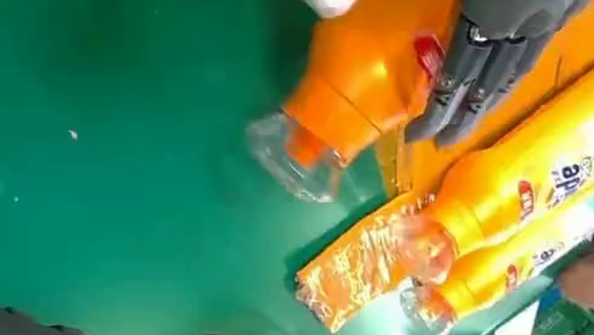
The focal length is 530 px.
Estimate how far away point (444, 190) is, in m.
0.435
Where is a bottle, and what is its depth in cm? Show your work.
Position in the image: (515, 179)
Edges: (524, 122), (574, 194)
Size in pixels = sqrt((574 - 524)^2 + (194 - 122)^2) = 88 px
Actual size ≈ 7.5 cm
Distance = focal length * actual size / size in pixels = 530 * 7.5 / 88 = 45.2 cm
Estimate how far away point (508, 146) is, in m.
0.423
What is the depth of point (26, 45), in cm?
22.7
